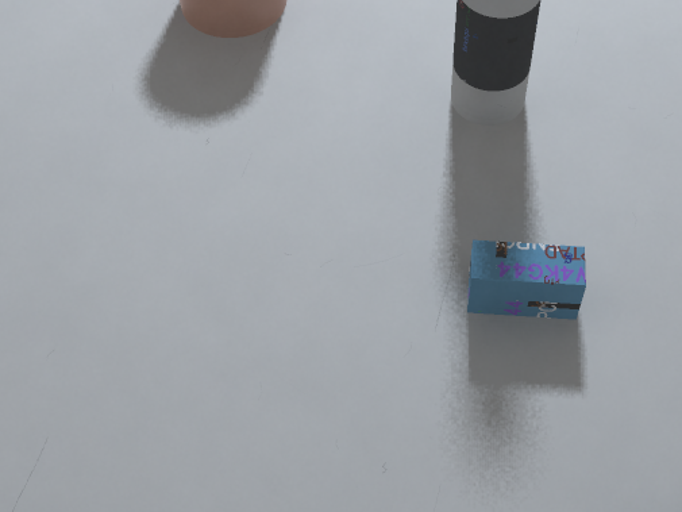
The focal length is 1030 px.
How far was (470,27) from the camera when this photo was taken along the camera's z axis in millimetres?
729

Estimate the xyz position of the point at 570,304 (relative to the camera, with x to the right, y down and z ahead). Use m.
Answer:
(0.156, 0.033, 0.690)

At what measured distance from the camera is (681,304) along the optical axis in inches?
27.93

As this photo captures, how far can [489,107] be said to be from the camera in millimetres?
788

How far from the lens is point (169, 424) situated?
67.9cm

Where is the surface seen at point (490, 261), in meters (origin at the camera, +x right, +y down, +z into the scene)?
(0.100, 0.004, 0.683)

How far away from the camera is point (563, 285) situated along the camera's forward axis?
2.201 ft

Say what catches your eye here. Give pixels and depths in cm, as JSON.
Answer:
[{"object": "box", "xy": [526, 280], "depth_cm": 67.3}]

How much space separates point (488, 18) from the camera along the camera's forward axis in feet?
2.335

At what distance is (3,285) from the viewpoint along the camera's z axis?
743 millimetres

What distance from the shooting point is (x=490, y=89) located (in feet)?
2.529
